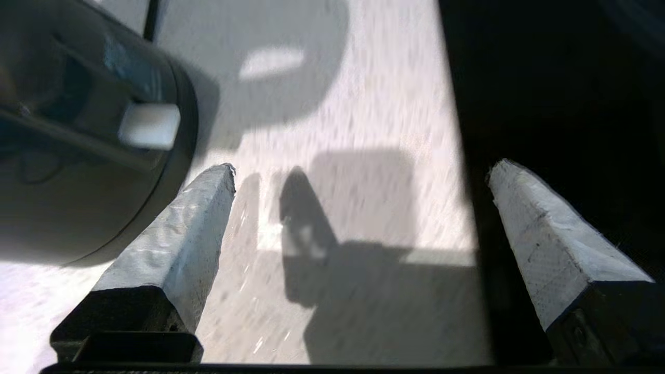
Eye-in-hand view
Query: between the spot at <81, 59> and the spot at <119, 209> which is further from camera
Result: The spot at <119, 209>
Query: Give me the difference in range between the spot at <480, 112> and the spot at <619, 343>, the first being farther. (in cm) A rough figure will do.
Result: 8 cm
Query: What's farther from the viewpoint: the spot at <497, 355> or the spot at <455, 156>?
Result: The spot at <455, 156>
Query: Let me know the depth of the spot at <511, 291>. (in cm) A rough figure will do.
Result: 12 cm
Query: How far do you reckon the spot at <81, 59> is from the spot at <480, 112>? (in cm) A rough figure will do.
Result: 16 cm
